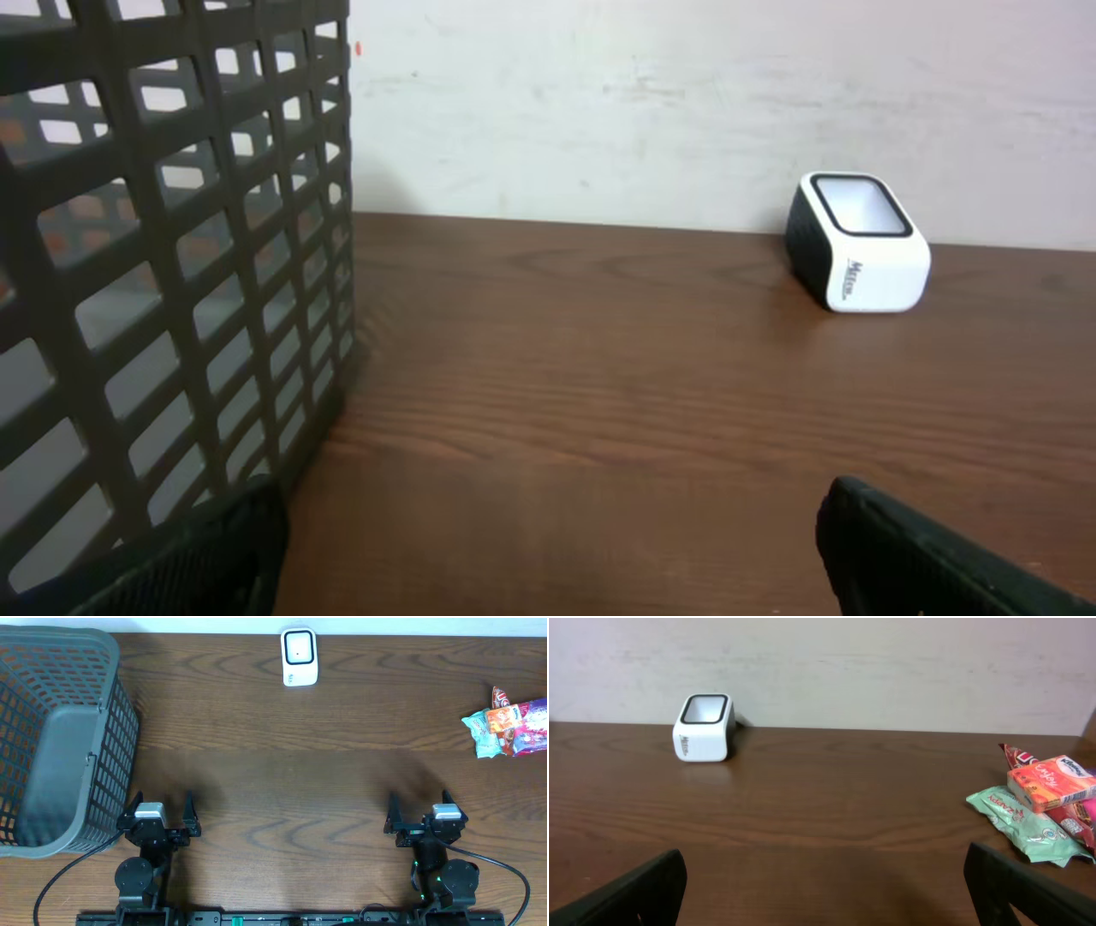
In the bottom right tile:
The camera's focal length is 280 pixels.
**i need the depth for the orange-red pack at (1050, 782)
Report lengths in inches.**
approx. 13 in

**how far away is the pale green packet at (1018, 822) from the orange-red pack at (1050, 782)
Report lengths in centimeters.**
approx. 6 cm

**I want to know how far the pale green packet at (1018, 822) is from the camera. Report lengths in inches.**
approx. 13 in

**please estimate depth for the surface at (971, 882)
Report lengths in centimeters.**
approx. 9 cm

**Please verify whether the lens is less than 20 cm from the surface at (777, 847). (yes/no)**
no

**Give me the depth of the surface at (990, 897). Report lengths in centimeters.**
approx. 8 cm

